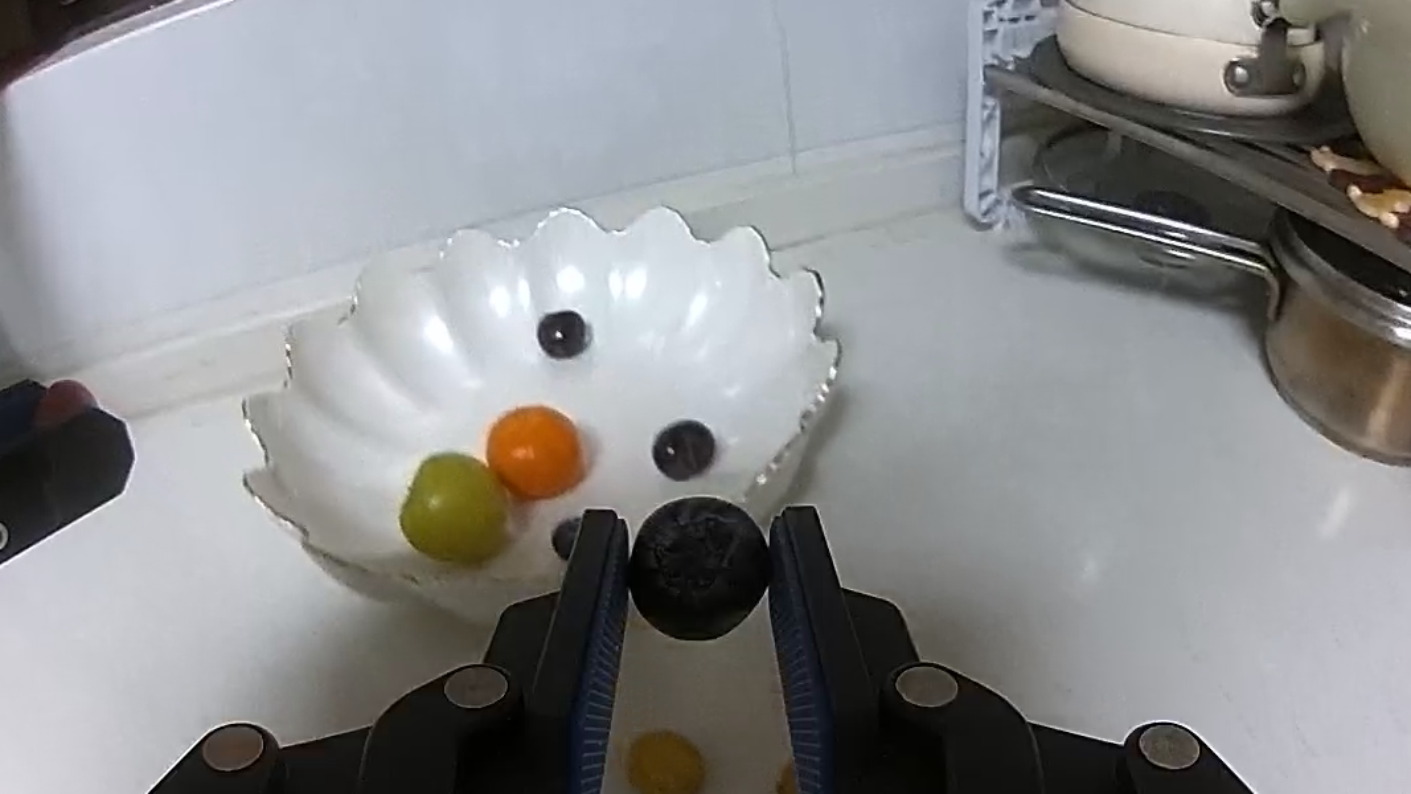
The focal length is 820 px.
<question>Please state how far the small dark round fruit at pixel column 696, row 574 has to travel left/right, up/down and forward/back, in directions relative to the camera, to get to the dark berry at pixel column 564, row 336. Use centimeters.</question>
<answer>Left 7.5 cm / up 2.3 cm / forward 34.8 cm.</answer>
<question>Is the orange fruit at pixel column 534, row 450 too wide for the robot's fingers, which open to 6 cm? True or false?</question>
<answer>False.</answer>
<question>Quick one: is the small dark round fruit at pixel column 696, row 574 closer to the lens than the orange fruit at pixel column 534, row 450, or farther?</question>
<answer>Closer.</answer>
